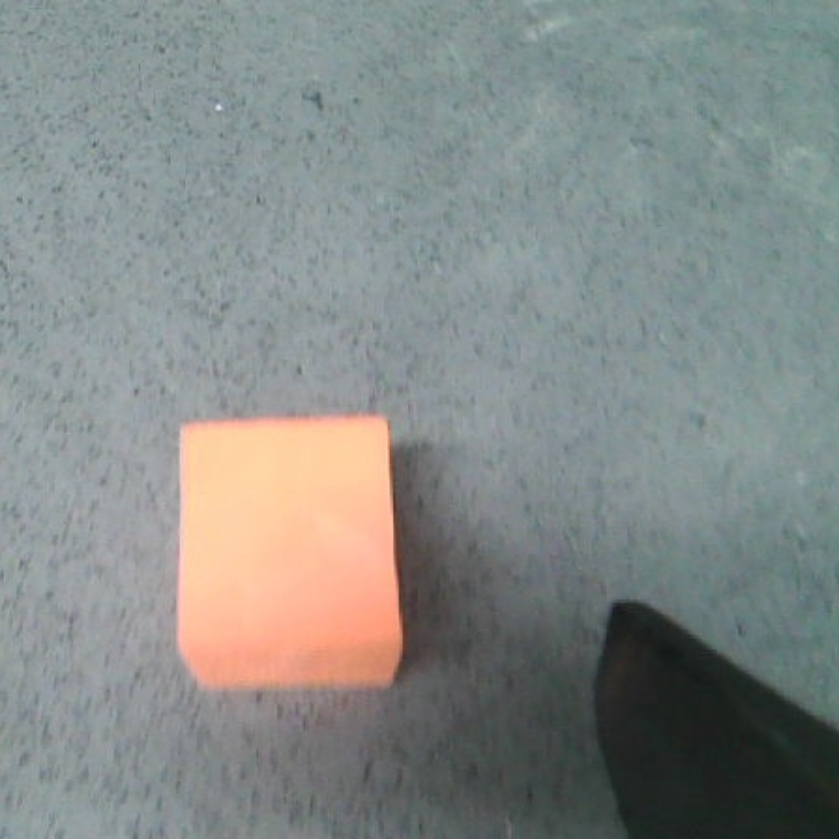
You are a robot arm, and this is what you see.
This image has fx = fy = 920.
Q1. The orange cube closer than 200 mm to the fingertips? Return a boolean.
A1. true

